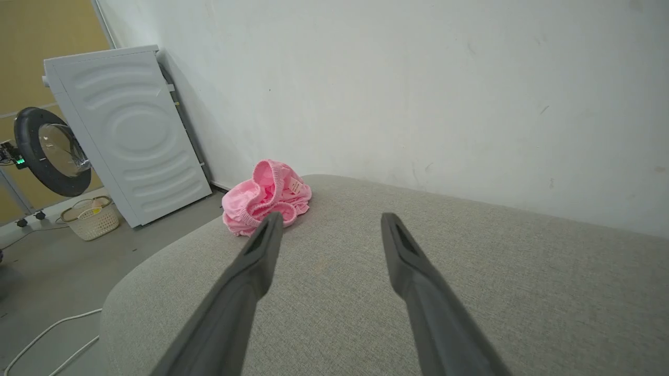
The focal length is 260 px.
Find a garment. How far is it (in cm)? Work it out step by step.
Position in the image: (265, 197)
Edges: (234, 233), (296, 173)
Span in pixels = sqrt((296 - 234)**2 + (233 - 173)**2) = 86 px
True span ~ 14.6 cm
Depth = focal length * true span / span in pixels = 260 * 14.6 / 86 = 44.1 cm
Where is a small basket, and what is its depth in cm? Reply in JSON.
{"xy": [92, 216], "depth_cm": 145.7}
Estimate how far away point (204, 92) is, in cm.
126.8
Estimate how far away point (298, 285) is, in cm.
29.6
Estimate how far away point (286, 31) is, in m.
0.714
